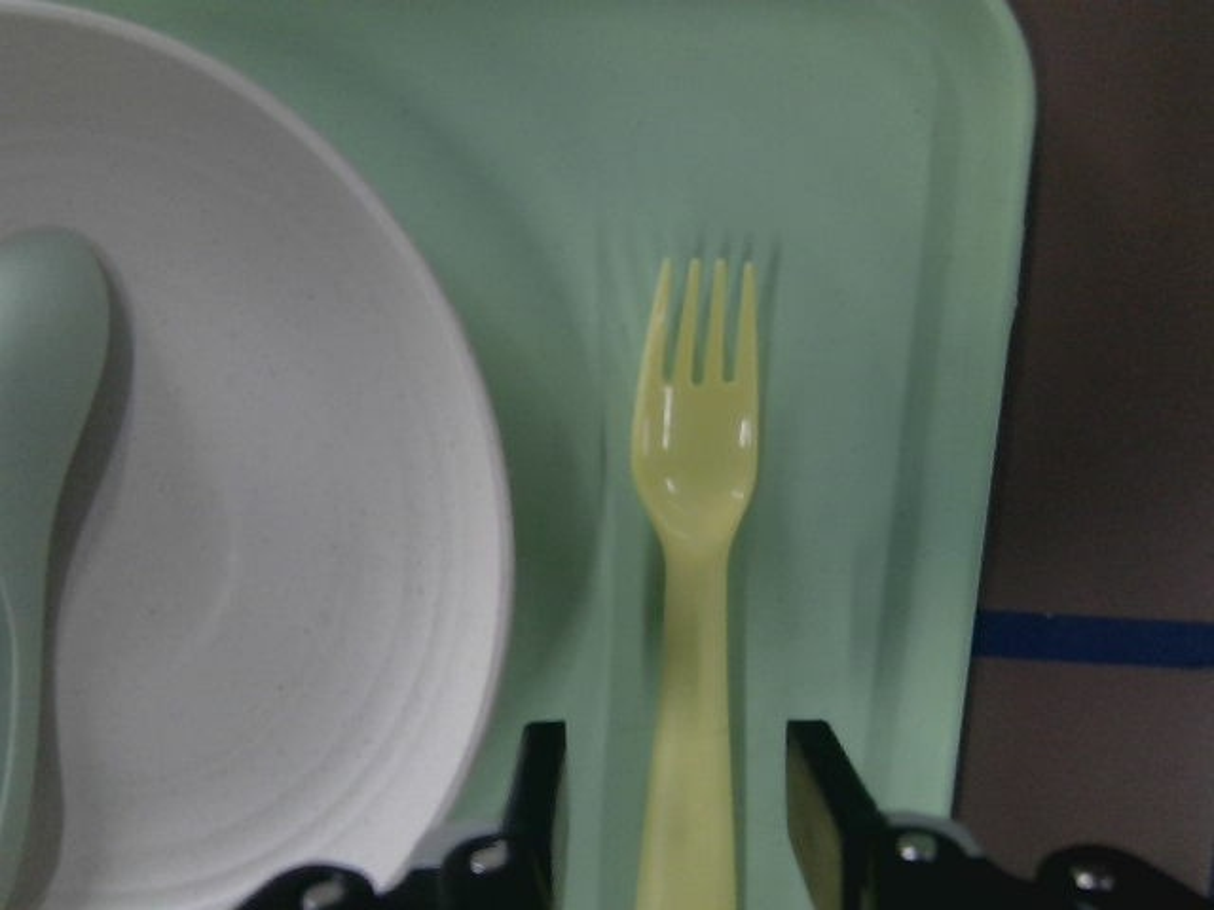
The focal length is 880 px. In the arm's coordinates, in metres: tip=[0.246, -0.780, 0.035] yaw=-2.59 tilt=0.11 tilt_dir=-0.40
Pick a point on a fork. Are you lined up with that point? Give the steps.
Fork: at (695, 493)
Spot straight below the gripper: (676, 734)
Error right in the picture ~ 0.004 m
Error up in the picture ~ 0.050 m
Picture right, in the arm's axes = (cos(yaw), sin(yaw)) = (cos(-2.59), sin(-2.59)) = (-0.852, -0.524)
Picture up, in the arm's axes = (-sin(yaw), cos(yaw)) = (0.524, -0.852)
Move = error right * picture right + error up * picture up = 0.004 * (-0.852, -0.524) + 0.050 * (0.524, -0.852) = (0.023, -0.045) m
New position = tip + move = (0.246, -0.780) + (0.023, -0.045) = (0.269, -0.825) m
Distance to move = sqrt(0.023**2 + (-0.045)**2) = 0.051 m
Lined up (within 0.02 m)? 0.051 >= 0.02, so no
